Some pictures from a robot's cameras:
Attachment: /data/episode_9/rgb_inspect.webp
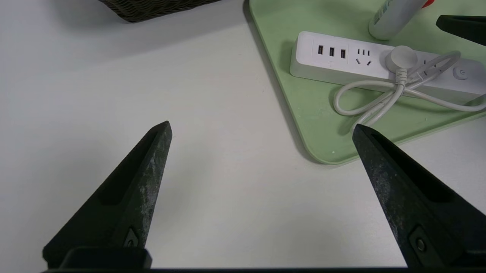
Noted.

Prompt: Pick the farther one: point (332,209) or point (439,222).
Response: Point (332,209)

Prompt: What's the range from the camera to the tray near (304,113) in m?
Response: 0.307 metres

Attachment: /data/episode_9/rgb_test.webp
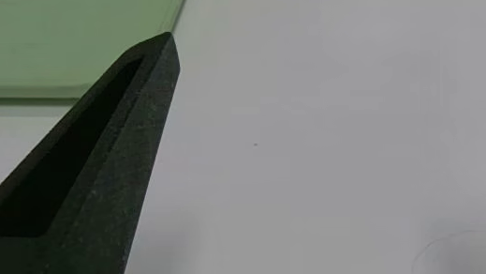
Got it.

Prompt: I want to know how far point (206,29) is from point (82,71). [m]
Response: 0.060 metres

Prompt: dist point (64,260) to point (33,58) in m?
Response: 0.241 metres

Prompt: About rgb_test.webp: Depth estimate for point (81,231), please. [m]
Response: 0.083 metres

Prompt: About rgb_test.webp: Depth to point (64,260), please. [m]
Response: 0.079 metres

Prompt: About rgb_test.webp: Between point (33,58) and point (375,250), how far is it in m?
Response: 0.185 metres

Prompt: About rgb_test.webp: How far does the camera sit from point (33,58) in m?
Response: 0.302 metres

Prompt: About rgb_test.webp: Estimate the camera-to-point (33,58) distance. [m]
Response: 0.301 metres

